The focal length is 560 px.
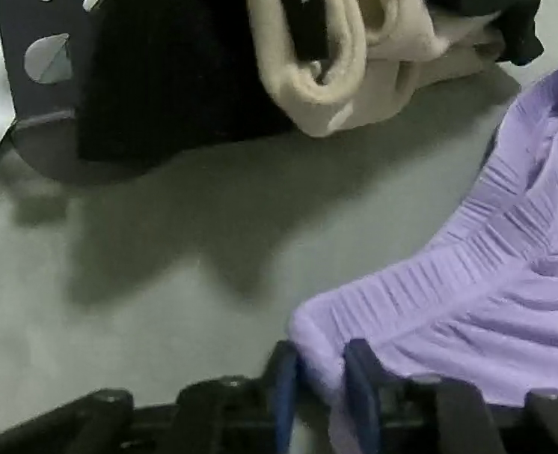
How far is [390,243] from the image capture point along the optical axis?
20.1 cm

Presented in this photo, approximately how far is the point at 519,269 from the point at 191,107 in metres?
0.129

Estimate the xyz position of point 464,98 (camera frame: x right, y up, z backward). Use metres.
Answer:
(0.089, 0.062, -0.254)

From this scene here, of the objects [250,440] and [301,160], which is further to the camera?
[301,160]

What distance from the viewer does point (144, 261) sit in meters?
0.183

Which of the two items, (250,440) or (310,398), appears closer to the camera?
(250,440)

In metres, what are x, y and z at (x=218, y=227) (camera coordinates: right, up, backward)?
(-0.021, 0.000, -0.195)

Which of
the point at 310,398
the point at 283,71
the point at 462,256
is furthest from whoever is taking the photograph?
the point at 462,256

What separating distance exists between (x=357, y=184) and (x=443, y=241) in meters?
0.041

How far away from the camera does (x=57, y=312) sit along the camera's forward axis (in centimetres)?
16.8

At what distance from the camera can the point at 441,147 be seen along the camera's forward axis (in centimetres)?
23.3

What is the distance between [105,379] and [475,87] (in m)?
0.215

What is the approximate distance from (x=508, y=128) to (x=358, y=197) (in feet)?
0.245

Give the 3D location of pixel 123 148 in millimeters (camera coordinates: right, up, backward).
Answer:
(-39, 20, -136)

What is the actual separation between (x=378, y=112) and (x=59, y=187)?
12.1 centimetres

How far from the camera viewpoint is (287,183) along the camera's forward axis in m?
0.210

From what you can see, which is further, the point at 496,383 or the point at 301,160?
the point at 301,160

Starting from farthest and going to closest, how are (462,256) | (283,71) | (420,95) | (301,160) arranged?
(420,95)
(301,160)
(462,256)
(283,71)

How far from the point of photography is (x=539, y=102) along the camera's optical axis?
0.761 ft

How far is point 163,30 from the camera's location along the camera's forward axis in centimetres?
13.0

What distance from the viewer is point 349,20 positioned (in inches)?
5.11

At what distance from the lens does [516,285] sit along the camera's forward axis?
0.610 feet

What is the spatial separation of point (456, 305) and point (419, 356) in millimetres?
23
